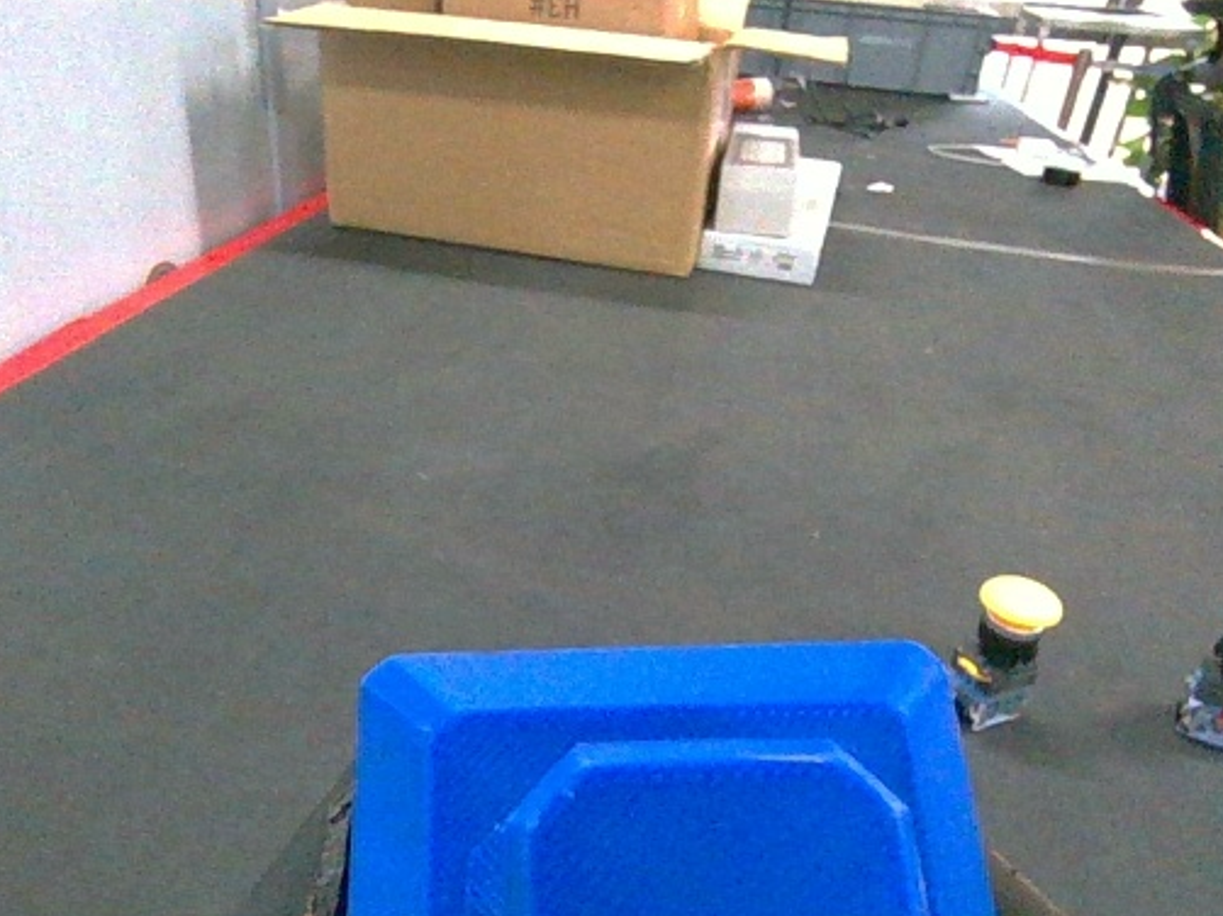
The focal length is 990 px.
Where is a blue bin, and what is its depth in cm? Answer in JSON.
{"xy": [668, 887], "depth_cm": 6.7}
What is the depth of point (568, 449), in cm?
78.6
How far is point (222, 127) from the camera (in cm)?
113.8
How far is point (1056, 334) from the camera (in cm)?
110.7
